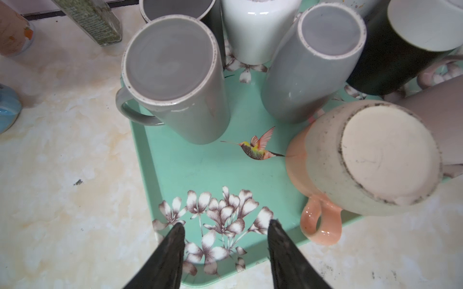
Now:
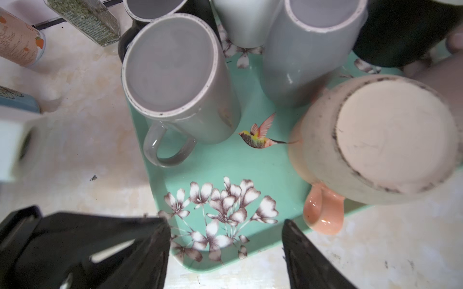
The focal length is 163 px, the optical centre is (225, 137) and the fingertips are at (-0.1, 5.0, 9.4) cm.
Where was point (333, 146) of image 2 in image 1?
[339, 160]
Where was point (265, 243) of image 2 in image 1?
[262, 255]
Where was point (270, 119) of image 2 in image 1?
[270, 132]
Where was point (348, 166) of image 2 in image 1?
[352, 179]
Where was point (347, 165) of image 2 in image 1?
[351, 177]
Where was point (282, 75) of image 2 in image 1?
[283, 93]
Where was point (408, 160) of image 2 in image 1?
[401, 176]
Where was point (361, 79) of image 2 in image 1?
[361, 103]
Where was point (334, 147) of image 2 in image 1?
[340, 161]
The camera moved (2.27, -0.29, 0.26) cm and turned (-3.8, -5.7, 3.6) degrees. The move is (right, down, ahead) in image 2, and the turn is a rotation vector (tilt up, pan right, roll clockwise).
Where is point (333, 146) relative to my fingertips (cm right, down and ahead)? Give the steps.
Match in image 1: (339, 160)
Lens distortion: small
Without the rotation = (339, 160) rotated by (3.8, 5.7, -3.6) degrees = (365, 142)
Parallax in x = 365 - 333 = 32 px
Pixels from centre = 365 - 225 = 140 px
Depth = (focal length * move right - pixels from centre * move ahead) / parallax = (163 * 2.27 - 140 * 0.26) / 32 = (370.01 - 36.4) / 32 = 333.61 / 32 = 10.4 cm
Right of the camera = (x - centre x) * depth / focal length = (333 - 225) * 10.4 / 163 = 6.9 cm
Down from the camera = (y - centre y) * depth / focal length = (146 - 137) * 10.4 / 163 = 0.6 cm
From the fingertips = (right, down, depth) - fingertips = (6.9, 0.6, 10.4) - (-0.1, 5.0, 9.4) = (7.0, -4.4, 1.0) cm
Between the fingers? no
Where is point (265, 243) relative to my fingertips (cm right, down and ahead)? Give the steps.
Match in image 1: (262, 255)
Lens distortion: small
Without the rotation = (262, 255) rotated by (3.8, 5.7, -3.6) degrees = (284, 239)
Parallax in x = 284 - 265 = 19 px
Pixels from centre = 284 - 225 = 59 px
Depth = (focal length * move right - pixels from centre * move ahead) / parallax = (163 * 2.27 - 59 * 0.26) / 19 = (370.01 - 15.34) / 19 = 354.67 / 19 = 18.7 cm
Right of the camera ≈ 4.7 cm
Down from the camera ≈ 11.5 cm
From the fingertips = (right, down, depth) - fingertips = (4.7, 11.5, 18.7) - (-0.1, 5.0, 9.4) = (4.8, 6.5, 9.3) cm
Between the fingers? no
